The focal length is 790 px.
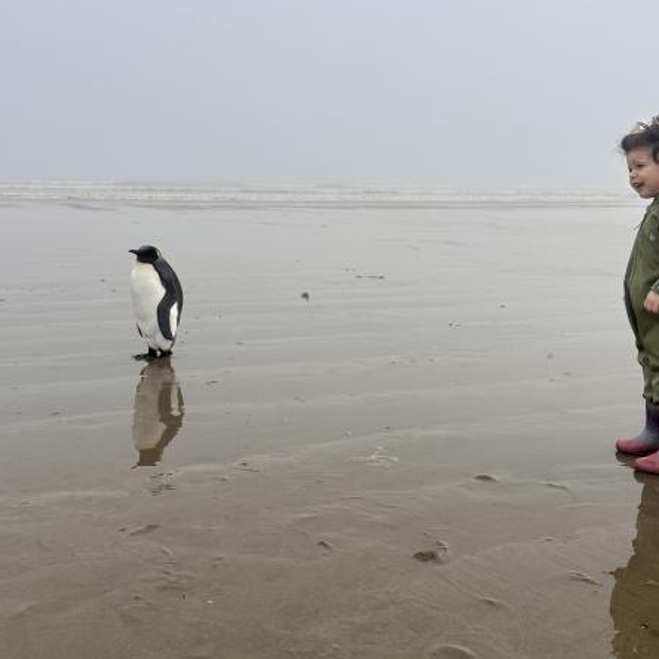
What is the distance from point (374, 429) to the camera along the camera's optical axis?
3766 millimetres

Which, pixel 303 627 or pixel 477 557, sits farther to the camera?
pixel 477 557

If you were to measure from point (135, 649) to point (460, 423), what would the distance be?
2.19m

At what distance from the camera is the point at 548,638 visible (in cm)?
205

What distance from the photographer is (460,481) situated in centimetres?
312

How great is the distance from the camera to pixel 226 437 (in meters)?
3.67

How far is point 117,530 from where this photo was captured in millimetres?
2681

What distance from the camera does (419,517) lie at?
2.79 meters

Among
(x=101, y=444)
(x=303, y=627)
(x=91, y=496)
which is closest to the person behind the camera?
(x=303, y=627)

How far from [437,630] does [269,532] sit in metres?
0.76

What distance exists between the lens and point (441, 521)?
2757mm

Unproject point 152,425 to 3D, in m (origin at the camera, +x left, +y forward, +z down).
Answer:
(0.85, 3.86, 0.46)

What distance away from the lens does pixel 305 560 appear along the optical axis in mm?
2480

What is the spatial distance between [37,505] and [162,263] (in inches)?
134

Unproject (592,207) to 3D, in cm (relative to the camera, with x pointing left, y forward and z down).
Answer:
(-862, 2553, -400)

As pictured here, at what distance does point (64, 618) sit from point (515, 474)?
181 centimetres

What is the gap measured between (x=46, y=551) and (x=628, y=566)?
5.98 ft

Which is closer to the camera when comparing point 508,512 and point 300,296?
point 508,512

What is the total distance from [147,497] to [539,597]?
4.78ft

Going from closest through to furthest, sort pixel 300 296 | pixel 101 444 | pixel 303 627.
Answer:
pixel 303 627
pixel 101 444
pixel 300 296

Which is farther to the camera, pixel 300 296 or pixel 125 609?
pixel 300 296

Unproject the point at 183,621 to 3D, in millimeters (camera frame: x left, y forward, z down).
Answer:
(387, 2137, 774)

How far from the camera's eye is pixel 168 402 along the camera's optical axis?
4.24 meters
